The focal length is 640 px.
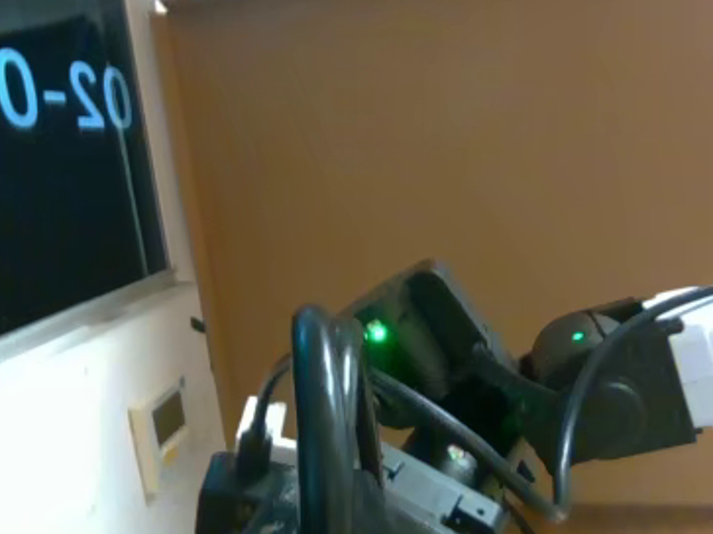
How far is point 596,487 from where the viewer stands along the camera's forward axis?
91.8 centimetres

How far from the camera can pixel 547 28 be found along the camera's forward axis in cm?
82.2

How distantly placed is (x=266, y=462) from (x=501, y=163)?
0.662 m

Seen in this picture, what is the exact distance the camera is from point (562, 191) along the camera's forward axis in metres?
0.853

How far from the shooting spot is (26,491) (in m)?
0.611

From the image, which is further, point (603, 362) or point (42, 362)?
point (42, 362)

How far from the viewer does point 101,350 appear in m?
0.750

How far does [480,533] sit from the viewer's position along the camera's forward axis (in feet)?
0.824

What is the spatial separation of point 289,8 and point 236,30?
0.085 metres

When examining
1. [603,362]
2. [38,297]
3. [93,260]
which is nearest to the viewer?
[603,362]

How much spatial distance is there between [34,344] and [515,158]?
636mm

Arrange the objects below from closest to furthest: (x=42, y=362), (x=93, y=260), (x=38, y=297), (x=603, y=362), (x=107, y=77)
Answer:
(x=603, y=362) < (x=42, y=362) < (x=38, y=297) < (x=93, y=260) < (x=107, y=77)

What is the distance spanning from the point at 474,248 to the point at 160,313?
449mm

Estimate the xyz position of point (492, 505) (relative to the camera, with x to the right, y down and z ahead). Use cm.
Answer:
(5.4, 9.6, 25.5)

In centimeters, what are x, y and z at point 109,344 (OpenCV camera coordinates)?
(-30.2, 9.4, 76.4)

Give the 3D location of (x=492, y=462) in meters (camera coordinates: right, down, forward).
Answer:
(0.062, 0.090, 0.293)

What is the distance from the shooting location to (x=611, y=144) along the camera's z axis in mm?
829

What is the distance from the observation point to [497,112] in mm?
854

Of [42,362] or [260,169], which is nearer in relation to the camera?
[42,362]

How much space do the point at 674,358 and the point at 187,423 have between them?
748 mm

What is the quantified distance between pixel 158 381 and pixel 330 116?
17.37 inches

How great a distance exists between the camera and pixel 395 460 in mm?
260

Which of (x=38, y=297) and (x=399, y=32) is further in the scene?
(x=399, y=32)
